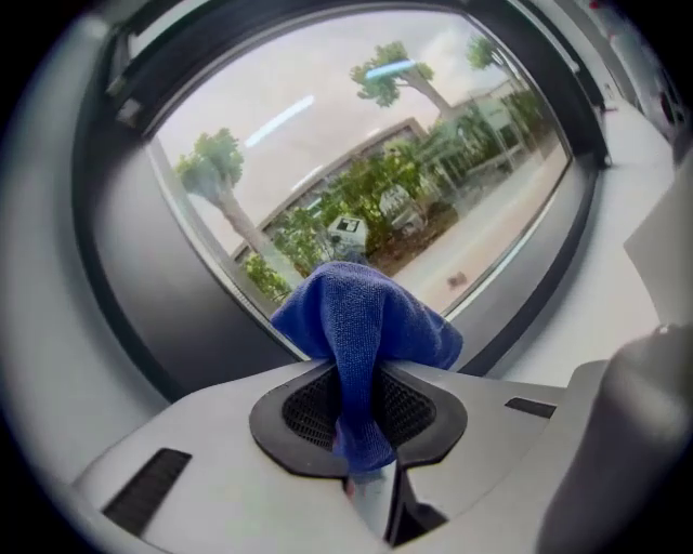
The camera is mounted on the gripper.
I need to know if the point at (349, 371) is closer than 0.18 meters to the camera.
Yes.
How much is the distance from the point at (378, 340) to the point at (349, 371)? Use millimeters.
25 millimeters.
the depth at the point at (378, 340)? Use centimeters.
8.9 centimeters.
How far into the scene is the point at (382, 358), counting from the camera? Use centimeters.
9.3 centimeters.
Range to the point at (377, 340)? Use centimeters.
8.8 centimeters.
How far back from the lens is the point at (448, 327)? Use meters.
0.109 meters.
